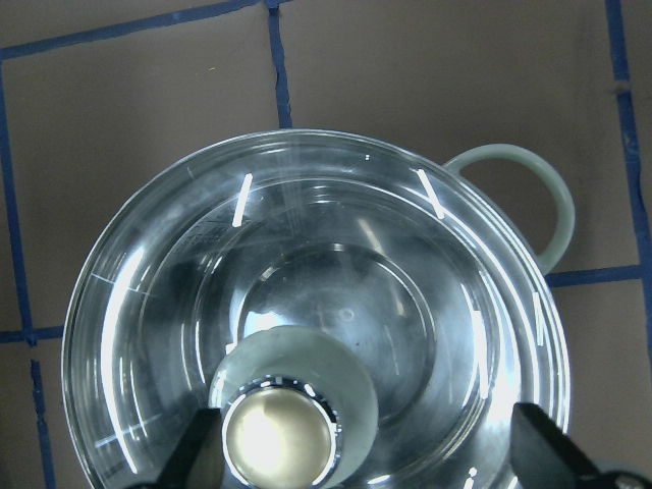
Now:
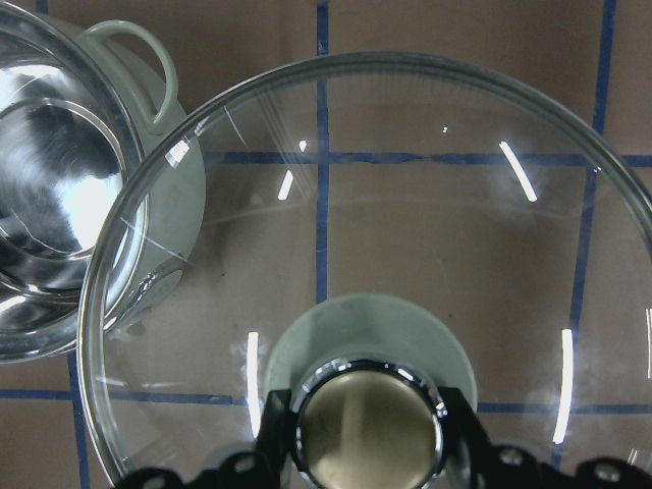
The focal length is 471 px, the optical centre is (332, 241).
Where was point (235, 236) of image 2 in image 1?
hidden
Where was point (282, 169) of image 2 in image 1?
[599, 291]
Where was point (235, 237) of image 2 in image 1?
hidden
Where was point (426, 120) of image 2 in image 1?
out of view
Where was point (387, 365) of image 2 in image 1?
moved
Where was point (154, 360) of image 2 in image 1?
out of view
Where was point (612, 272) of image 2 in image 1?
out of view
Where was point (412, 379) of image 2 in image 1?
moved
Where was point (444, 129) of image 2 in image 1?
out of view
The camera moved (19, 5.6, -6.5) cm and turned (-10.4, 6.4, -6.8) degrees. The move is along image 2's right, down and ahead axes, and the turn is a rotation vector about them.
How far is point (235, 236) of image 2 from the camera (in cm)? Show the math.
Same point in image 1: hidden, so can't triangulate
Depth by eye ≈ 41.8 cm
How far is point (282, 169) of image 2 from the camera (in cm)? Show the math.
Same point in image 1: (599, 291)
Lens distortion: small
Without the rotation = (599, 291) rotated by (10.4, -6.4, 6.8) degrees = (529, 231)
Shift in x = 529 − 282 = 247 px
Pixels from centre = 529 − 332 = 197 px
Depth = (focal length × move right − pixels from centre × move ahead) / shift = (471 × 19 − 197 × (-6.5)) / 247 = (8949 − (-1280.5)) / 247 = 10229.5 / 247 = 41.4 cm
